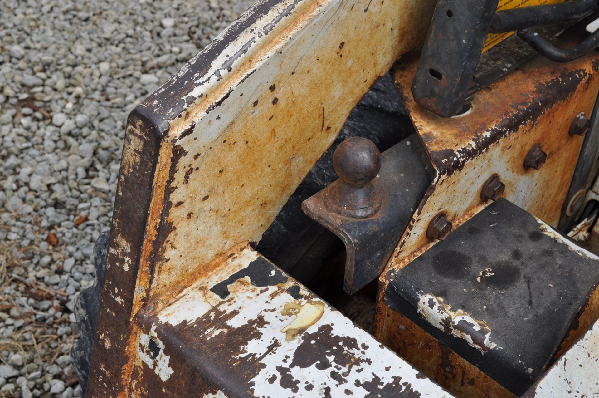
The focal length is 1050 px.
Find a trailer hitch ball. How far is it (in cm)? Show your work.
Location: (355, 179)
Edges: (352, 217), (359, 136)
Size in the image = sqrt((359 - 352)^2 + (217 - 136)^2) = 81 px
Real size ≈ 8.0 cm
Depth = focal length * real size / size in the image = 1050 * 8.0 / 81 = 103.7 cm
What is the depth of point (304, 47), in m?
1.030
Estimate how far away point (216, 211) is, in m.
1.036
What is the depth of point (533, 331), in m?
1.041
